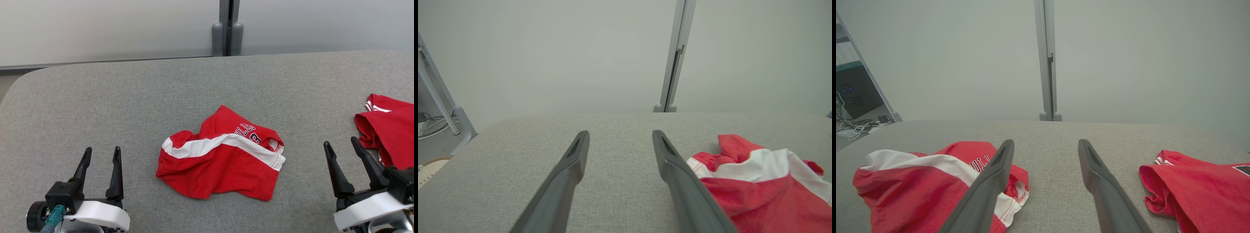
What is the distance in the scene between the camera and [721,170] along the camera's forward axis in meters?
0.15

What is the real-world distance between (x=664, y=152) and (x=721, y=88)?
817 millimetres

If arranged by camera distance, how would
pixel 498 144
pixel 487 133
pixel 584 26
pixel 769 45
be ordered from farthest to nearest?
pixel 769 45, pixel 584 26, pixel 487 133, pixel 498 144

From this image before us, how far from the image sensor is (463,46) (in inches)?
23.26

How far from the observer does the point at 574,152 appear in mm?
84

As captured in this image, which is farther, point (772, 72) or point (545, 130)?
point (772, 72)

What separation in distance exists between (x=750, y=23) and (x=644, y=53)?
16.99 inches

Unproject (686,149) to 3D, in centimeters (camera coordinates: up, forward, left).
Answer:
(-5.0, 30.3, -11.7)

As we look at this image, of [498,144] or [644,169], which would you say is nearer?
[644,169]

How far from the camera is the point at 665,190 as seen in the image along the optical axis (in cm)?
23.0

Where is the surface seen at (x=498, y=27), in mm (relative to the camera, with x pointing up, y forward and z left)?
(354, 568, 470)

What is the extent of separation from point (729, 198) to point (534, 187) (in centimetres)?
24.8

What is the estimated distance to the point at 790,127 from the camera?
395 millimetres

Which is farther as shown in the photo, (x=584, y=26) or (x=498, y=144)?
(x=584, y=26)

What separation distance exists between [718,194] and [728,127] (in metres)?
0.28

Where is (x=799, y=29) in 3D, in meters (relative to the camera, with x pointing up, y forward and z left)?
(0.391, 0.615, -0.726)

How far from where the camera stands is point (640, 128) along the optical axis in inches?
14.52

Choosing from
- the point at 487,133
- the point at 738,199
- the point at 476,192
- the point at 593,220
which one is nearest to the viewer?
the point at 738,199

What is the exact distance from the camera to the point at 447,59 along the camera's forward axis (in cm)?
61.0

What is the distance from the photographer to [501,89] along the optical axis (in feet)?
2.29

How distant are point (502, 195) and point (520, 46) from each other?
1.985 feet

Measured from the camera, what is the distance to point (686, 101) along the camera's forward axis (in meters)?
0.78

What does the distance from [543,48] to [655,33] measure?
442 mm
